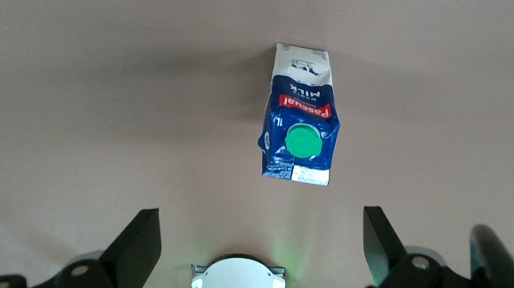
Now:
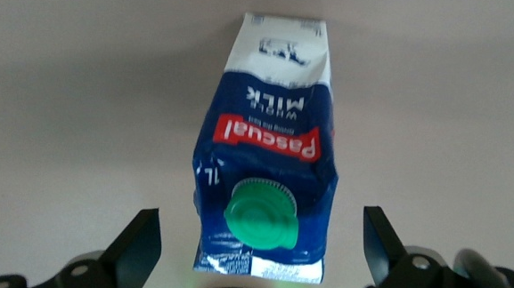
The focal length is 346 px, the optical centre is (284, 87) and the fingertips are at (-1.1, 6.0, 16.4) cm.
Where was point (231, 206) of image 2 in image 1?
[288, 136]
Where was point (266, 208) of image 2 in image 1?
[306, 136]
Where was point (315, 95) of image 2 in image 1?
[325, 90]
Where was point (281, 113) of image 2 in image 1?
[308, 97]
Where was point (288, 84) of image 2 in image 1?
[310, 84]
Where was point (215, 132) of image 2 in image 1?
[279, 101]
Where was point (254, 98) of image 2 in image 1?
[294, 89]
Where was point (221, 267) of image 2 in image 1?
[277, 173]
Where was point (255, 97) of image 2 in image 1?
[294, 88]
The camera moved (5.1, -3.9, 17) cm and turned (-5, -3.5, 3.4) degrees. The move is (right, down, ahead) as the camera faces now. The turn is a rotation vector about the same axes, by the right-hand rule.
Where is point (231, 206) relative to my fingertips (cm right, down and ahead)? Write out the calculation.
Same point in image 1: (288, 136)
Lens distortion: small
With the camera's turn undone = (288, 136) rotated by (5, 3.5, -3.4) degrees = (311, 105)
Parallax in y = 105 − 206 = -101 px
Pixels from centre = 105 − 87 = 18 px
Depth = (focal length × move down − pixels from centre × move ahead) ÷ parallax = (346 × (-3.9) − 18 × 17) ÷ (-101) = (-1349.4 − 306) ÷ (-101) = -1655.4 ÷ (-101) = 16.4 cm
Right of the camera = (x − centre x) × depth ÷ focal length = (231 − 284) × 16.4 ÷ 346 = -2.5 cm
Down from the camera = (y − centre y) × depth ÷ focal length = (206 − 87) × 16.4 ÷ 346 = 5.6 cm
From the fingertips = (right, down, depth) − fingertips = (-2.5, 5.6, 16.4) − (-1.1, 6.0, 16.4) = (-1.4, -0.4, 0.0) cm
Between the fingers? yes
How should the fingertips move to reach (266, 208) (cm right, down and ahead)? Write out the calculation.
Same point in image 1: (306, 136)
Lens distortion: small
With the camera's turn undone = (306, 136) rotated by (5, 3.5, -3.4) degrees = (329, 104)
Parallax in y = 104 − 208 = -104 px
Pixels from centre = 104 − 87 = 17 px
Depth = (focal length × move down − pixels from centre × move ahead) ÷ parallax = (346 × (-3.9) − 17 × 17) ÷ (-104) = (-1349.4 − 289) ÷ (-104) = -1638.4 ÷ (-104) = 15.8 cm
Right of the camera = (x − centre x) × depth ÷ focal length = (266 − 284) × 15.8 ÷ 346 = -0.8 cm
Down from the camera = (y − centre y) × depth ÷ focal length = (208 − 87) × 15.8 ÷ 346 = 5.5 cm
From the fingertips = (right, down, depth) − fingertips = (-0.8, 5.5, 15.8) − (-1.1, 6.0, 16.4) = (0.3, -0.5, -0.6) cm
Between the fingers? yes
